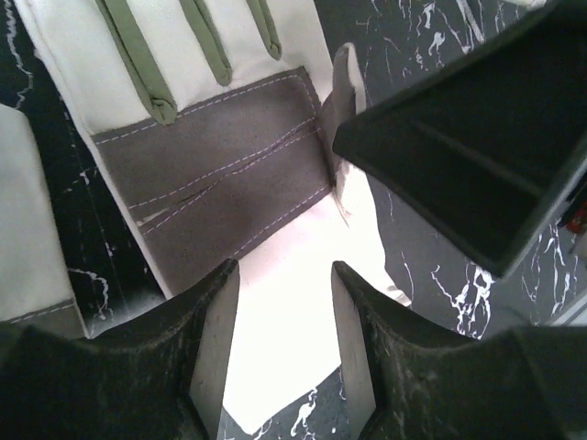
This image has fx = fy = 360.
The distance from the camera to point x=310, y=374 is 21 cm.
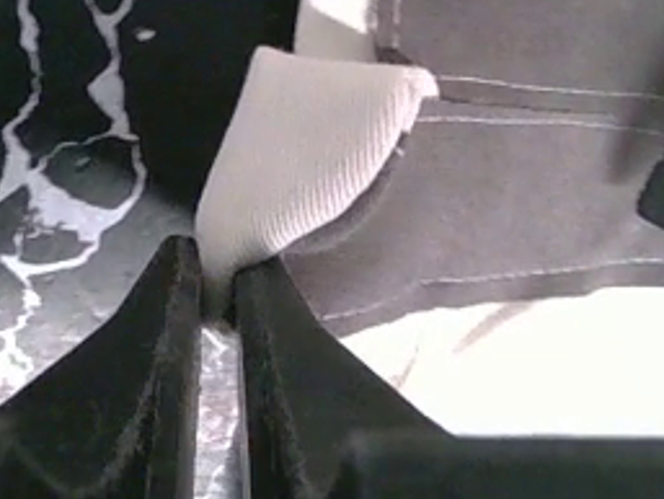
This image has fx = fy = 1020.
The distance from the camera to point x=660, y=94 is 21 cm.
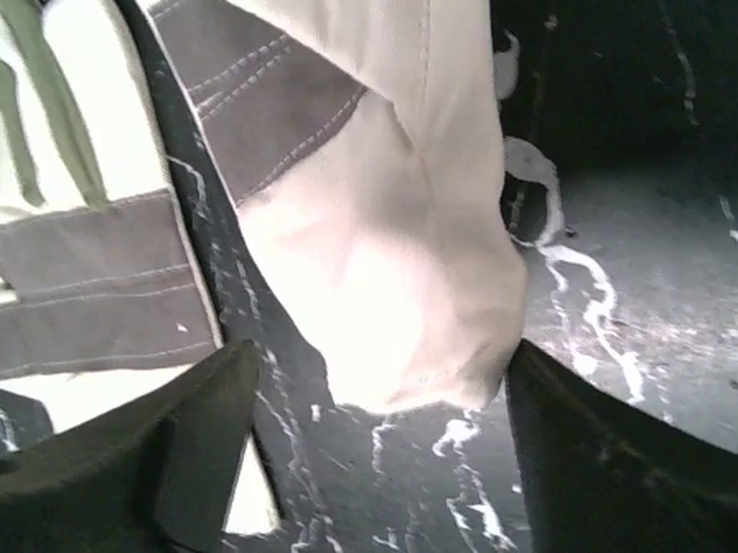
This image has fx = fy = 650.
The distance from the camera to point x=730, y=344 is 19 cm.
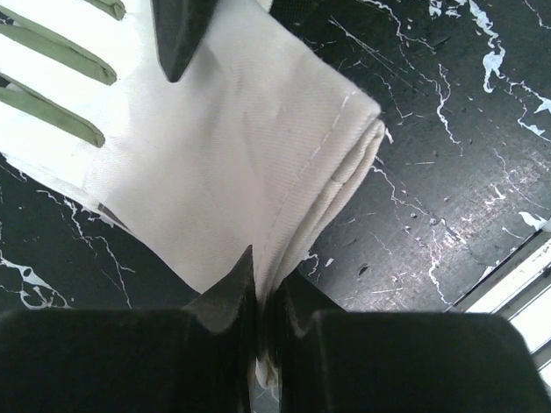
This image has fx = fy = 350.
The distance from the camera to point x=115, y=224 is 22 cm.
